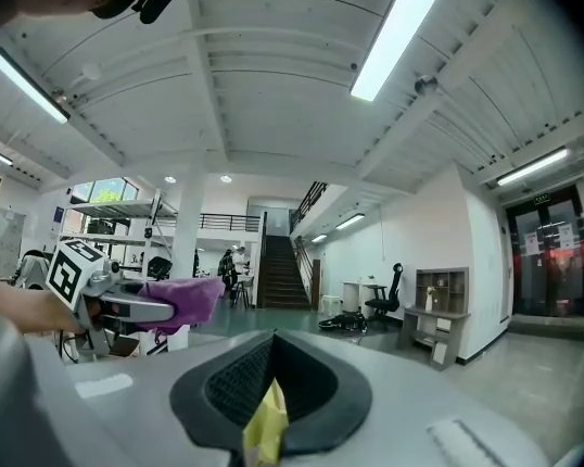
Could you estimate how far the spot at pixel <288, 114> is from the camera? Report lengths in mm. Roughly 1620 mm.
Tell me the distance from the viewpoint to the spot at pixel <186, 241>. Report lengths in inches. The spot at pixel <186, 241> sits about 71.6 in away.
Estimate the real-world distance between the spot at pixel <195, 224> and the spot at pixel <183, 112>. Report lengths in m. Around 1.377 m, point to point.
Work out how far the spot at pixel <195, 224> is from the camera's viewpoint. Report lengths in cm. The camera is 196.7 cm from the spot at pixel <195, 224>.
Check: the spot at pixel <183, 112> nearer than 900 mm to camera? Nope
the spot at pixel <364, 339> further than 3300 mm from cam Nope
